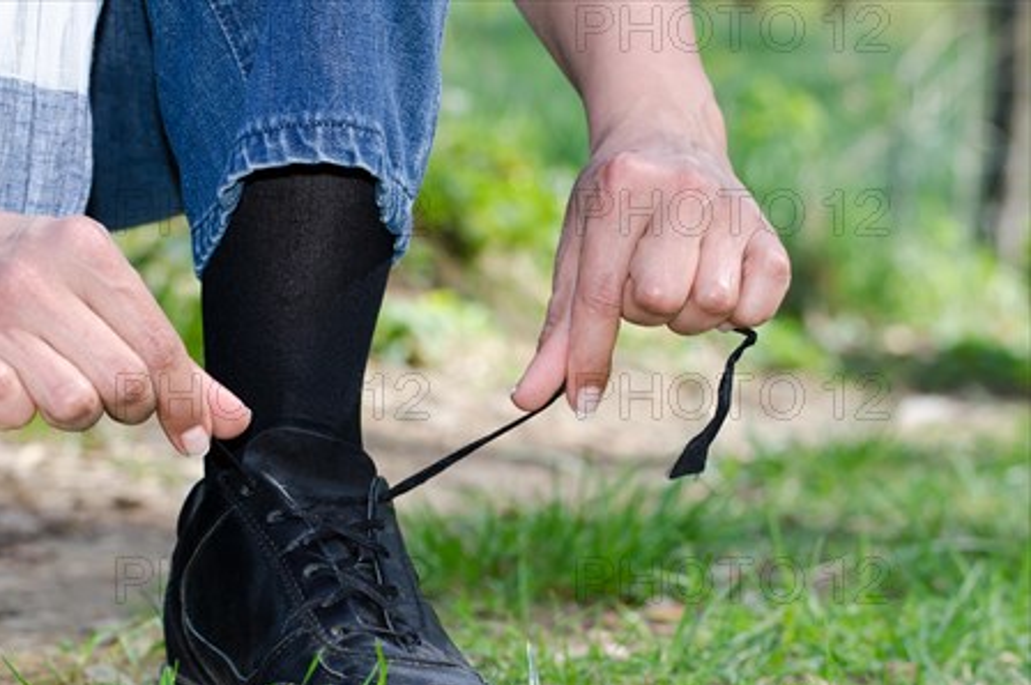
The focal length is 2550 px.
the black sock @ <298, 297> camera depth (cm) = 120.4
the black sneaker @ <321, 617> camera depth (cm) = 119.4
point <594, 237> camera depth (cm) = 116.1
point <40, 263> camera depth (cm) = 99.3
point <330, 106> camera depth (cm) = 114.7
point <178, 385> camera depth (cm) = 101.1
